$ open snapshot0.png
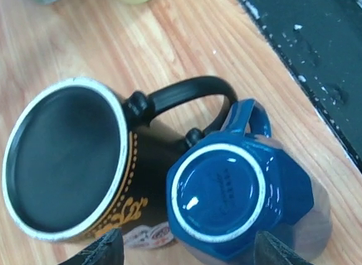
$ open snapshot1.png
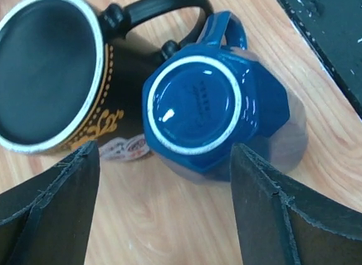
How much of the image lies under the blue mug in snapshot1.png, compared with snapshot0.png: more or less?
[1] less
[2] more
2
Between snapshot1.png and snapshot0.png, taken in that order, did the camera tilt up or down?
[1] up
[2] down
1
